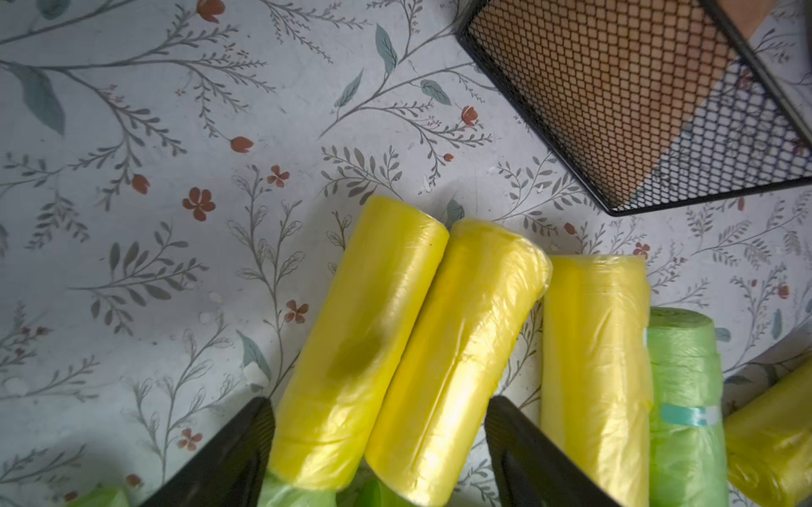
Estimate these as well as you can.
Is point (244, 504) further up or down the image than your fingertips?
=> down
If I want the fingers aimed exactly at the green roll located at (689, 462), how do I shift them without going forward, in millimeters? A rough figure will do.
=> right: 170, then down: 82
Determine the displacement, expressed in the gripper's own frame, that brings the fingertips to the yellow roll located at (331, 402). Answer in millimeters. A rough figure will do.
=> left: 25, then down: 28, then forward: 24
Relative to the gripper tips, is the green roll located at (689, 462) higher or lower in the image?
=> lower
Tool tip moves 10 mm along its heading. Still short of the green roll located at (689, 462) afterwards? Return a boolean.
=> true
